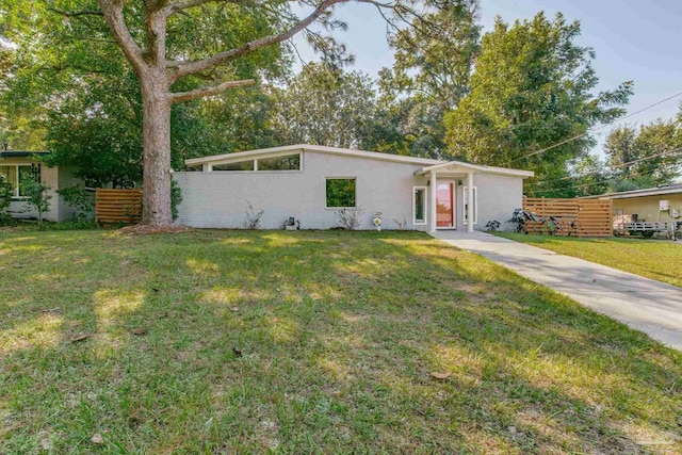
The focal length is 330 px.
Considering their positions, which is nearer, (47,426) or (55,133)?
(47,426)

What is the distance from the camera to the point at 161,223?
8961 mm

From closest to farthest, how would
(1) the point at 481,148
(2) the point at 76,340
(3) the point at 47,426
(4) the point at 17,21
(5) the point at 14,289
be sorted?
(3) the point at 47,426 < (2) the point at 76,340 < (5) the point at 14,289 < (4) the point at 17,21 < (1) the point at 481,148

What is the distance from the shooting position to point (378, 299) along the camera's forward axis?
3436 millimetres

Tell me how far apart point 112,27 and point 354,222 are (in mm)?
8690

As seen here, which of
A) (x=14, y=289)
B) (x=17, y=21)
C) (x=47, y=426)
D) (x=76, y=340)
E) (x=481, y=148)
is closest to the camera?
(x=47, y=426)

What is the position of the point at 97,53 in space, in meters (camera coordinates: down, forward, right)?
(-6.09, 11.55, -8.54)

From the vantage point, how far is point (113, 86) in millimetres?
12289

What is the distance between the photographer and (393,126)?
24.3 m

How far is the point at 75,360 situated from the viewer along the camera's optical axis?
2.05 meters

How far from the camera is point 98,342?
7.59ft

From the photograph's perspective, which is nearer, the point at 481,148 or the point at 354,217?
the point at 354,217

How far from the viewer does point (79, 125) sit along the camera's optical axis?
12.5m

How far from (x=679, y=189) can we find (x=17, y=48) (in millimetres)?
27907

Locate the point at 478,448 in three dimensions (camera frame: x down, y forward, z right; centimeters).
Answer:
(94, 140, 59)

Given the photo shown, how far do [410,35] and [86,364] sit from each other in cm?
1166

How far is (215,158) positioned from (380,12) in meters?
7.29

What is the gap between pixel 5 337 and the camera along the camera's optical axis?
237cm

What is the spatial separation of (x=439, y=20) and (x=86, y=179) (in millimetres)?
14789

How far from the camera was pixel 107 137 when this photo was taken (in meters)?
12.4

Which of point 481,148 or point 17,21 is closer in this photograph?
point 17,21

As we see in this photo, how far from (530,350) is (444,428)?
119 cm

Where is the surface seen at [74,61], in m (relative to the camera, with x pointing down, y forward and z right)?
(-5.54, 10.96, -8.89)
